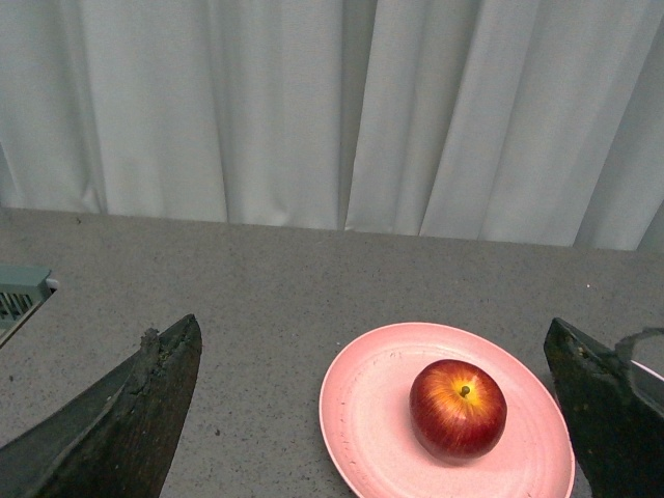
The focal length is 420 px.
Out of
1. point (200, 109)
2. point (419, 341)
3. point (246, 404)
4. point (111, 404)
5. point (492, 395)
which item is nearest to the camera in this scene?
point (111, 404)

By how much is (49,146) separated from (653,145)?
36.27 inches

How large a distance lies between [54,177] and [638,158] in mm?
924

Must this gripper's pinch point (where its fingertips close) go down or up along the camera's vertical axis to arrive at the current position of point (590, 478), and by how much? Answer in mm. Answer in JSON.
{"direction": "down", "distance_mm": 28}

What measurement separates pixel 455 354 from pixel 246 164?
0.415 metres

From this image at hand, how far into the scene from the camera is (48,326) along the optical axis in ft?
1.561

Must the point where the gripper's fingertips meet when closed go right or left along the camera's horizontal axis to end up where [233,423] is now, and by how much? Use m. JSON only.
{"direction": "left", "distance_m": 0.101}

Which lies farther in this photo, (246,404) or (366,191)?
(366,191)

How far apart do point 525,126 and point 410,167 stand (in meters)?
0.175

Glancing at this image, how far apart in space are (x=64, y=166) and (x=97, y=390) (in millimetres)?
714

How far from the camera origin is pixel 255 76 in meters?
0.569

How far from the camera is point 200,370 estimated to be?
0.436 metres

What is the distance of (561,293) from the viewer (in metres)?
0.599

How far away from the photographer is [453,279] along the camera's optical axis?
605mm

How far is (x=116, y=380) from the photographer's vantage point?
0.074 m

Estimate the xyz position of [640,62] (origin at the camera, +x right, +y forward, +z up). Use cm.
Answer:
(41.8, 55.6, 26.1)

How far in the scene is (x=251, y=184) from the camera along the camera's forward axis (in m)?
0.665

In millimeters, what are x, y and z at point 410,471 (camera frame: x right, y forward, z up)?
(68, 354, -186)

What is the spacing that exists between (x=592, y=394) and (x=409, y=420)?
34.0 centimetres

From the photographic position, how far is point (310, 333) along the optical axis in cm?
49.3

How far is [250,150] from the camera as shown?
633 mm

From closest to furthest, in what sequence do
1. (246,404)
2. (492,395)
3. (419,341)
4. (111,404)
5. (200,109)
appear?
(111,404) < (492,395) < (246,404) < (419,341) < (200,109)

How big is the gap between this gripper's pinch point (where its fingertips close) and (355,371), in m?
0.346

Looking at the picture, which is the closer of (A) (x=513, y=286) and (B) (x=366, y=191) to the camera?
(A) (x=513, y=286)

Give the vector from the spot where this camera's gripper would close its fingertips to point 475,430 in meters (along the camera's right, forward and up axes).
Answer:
(0.104, 0.223, -0.119)

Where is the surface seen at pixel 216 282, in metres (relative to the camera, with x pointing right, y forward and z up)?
(-0.156, 0.561, -0.037)

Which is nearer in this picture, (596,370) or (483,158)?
(596,370)
